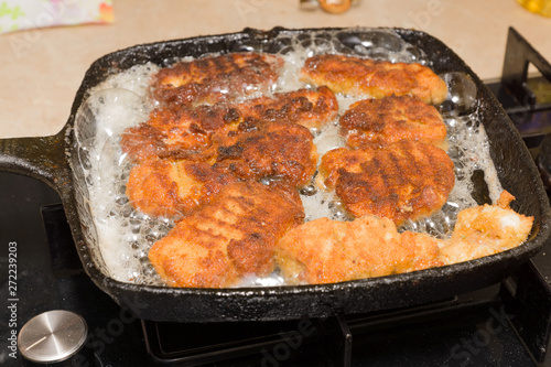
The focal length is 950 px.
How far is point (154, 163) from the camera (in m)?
0.598
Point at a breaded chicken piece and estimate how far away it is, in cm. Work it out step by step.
Position in the image: (223, 120)
Edge pixels: (121, 144), (335, 100)
Size in pixels = sqrt((335 - 121)**2 + (144 - 100)**2) = 218 px
Actual size ~ 14.5 cm
Distance from the camera = focal length * actual size / size in pixels = 950 * 14.5 / 218 = 63.2 cm
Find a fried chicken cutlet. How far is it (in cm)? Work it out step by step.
Position in the image: (395, 248)
Edge pixels: (276, 259), (531, 226)
Size in pixels = sqrt((531 - 276)**2 + (259 - 226)**2) = 257 px
Actual size ~ 14.9 cm
Distance from the camera = focal length * actual size / size in pixels = 950 * 14.9 / 257 = 55.1 cm
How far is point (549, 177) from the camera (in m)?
0.654
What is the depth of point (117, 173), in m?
0.606
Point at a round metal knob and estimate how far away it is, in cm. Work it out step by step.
Position in the image: (52, 336)
Edge pixels: (19, 347), (86, 325)
Size in pixels = sqrt((86 - 19)**2 + (347 - 325)**2) = 71 px
Actual size ~ 4.1 cm
Distance from the camera = focal length * actual size / size in pixels = 950 * 4.1 / 71 = 54.9 cm
